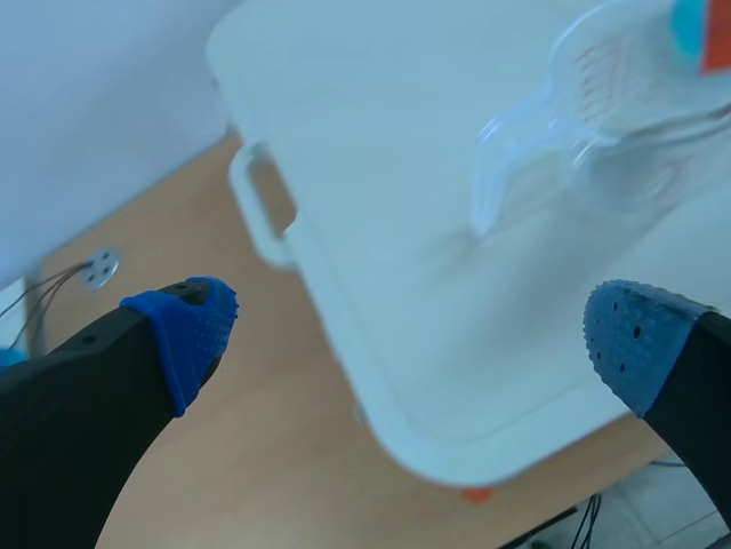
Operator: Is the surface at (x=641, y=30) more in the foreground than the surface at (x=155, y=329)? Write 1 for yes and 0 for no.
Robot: 0
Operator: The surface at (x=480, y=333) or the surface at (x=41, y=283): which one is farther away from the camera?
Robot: the surface at (x=41, y=283)
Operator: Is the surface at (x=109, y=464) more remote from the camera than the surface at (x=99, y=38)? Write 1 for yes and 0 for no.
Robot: 0
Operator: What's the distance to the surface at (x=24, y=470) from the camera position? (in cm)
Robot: about 6.1 cm
